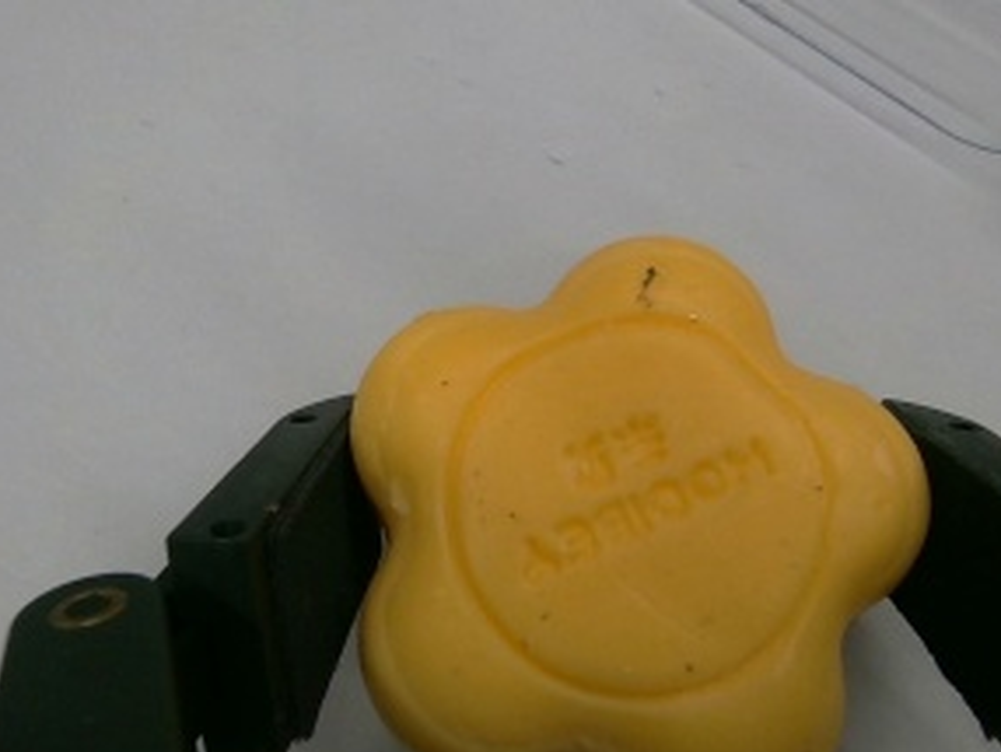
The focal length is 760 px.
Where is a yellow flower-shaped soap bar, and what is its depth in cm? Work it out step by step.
Position in the image: (652, 494)
Edges: (358, 459), (894, 580)
Span in the image = sqrt((894 - 358)^2 + (580 - 459)^2) = 549 px
Real span: about 5.3 cm
Distance from the camera = focal length * real span / span in the image = 760 * 5.3 / 549 = 7.3 cm
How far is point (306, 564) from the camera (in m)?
0.07
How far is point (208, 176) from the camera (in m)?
0.13
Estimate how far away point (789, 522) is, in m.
0.07
